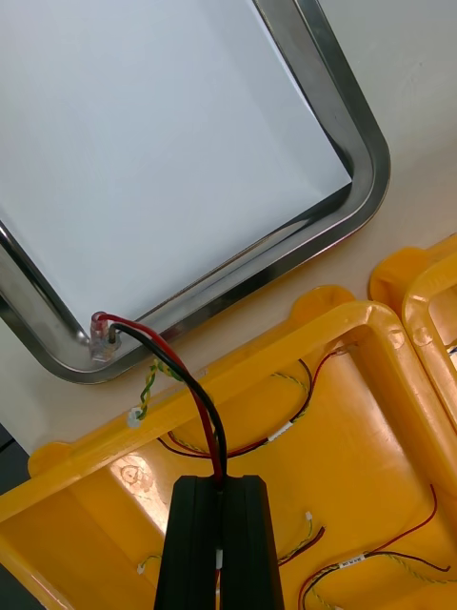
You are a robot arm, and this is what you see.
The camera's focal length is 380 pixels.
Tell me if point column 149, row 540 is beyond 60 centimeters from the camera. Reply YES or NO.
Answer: NO
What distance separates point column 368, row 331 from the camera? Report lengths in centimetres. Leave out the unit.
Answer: 21.8
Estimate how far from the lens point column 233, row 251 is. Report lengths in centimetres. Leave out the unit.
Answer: 25.9
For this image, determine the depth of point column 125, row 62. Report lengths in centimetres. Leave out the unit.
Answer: 22.6
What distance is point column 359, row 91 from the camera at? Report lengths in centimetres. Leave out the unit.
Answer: 20.6
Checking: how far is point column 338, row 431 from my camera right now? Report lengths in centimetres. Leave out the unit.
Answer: 30.3
